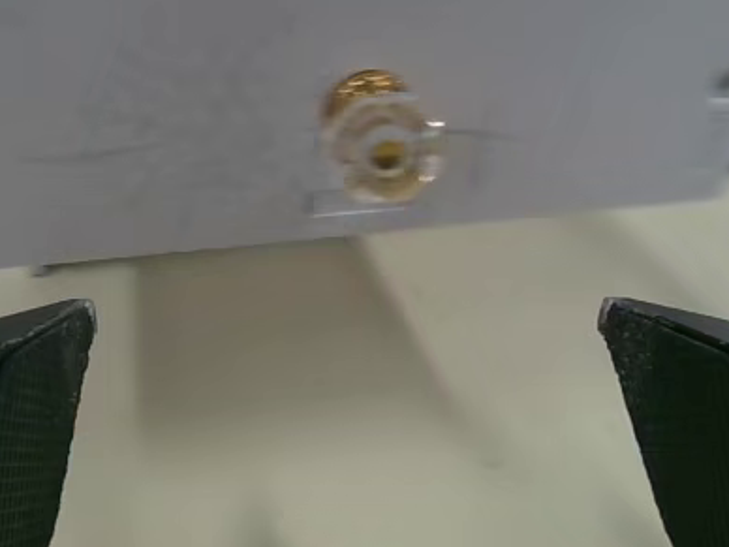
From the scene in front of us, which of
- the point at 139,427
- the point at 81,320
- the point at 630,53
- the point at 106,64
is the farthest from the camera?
the point at 139,427

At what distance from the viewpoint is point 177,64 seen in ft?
0.380

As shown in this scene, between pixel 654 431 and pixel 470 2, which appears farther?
pixel 470 2

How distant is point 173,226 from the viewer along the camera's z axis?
13.3 centimetres

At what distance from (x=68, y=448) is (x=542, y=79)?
0.101 m

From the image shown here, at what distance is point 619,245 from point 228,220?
0.160 m

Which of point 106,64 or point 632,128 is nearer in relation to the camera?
point 106,64

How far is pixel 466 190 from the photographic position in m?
0.147

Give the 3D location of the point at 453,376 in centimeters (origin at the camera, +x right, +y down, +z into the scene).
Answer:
(2.2, 2.6, 19.7)

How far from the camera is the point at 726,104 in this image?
0.151 metres

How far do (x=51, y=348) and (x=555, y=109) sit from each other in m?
0.101

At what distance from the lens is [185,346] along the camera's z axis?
20.0 cm

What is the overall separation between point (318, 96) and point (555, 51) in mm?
43

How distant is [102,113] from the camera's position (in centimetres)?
11.7

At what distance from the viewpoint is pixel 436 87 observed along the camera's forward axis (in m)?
0.132

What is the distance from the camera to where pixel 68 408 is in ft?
0.282

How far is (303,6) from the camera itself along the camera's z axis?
11.6 centimetres

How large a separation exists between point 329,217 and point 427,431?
66 mm

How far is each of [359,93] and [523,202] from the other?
4.5 cm

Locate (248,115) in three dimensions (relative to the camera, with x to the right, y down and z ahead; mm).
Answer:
(-20, -27, 125)

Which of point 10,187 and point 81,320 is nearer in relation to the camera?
point 81,320

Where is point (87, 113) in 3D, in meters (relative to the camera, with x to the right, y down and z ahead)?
(-0.046, -0.026, 0.117)

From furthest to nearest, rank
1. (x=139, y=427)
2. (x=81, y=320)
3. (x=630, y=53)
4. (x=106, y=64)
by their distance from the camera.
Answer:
(x=139, y=427) > (x=630, y=53) > (x=106, y=64) > (x=81, y=320)
